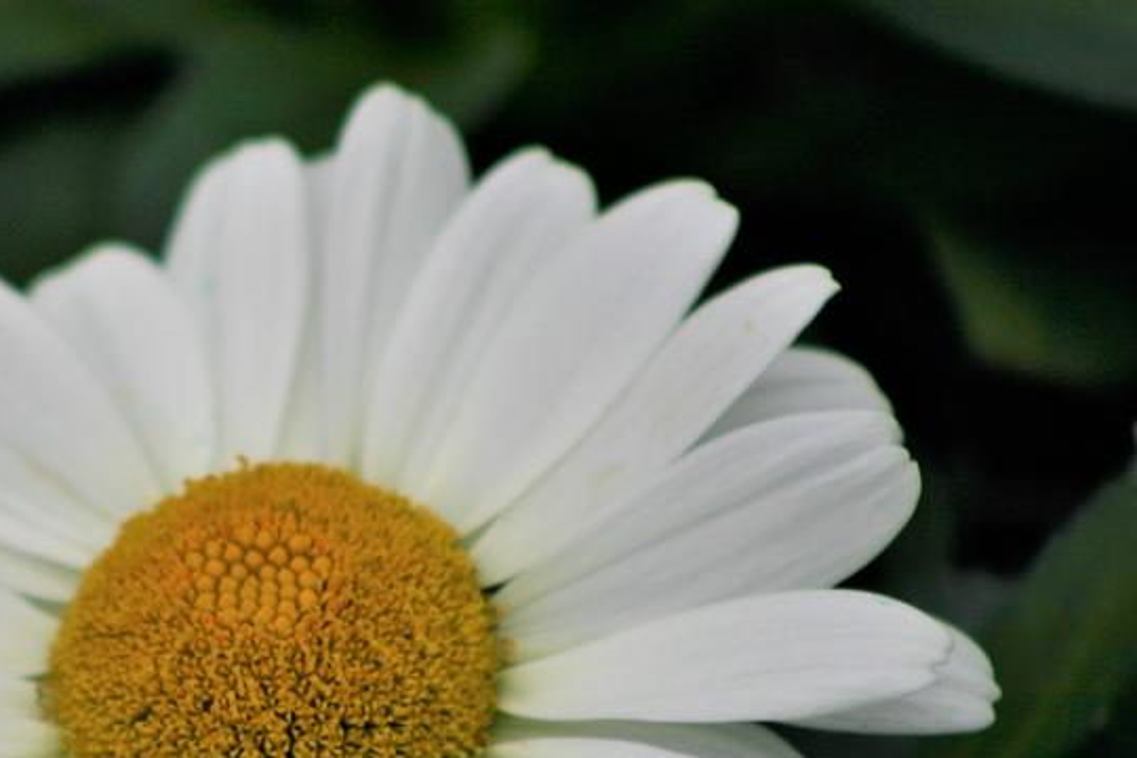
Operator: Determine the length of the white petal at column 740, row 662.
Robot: around 1.0 inches
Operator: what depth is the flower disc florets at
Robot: around 7.5 inches
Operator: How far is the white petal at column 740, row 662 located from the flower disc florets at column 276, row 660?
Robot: around 1.2 inches
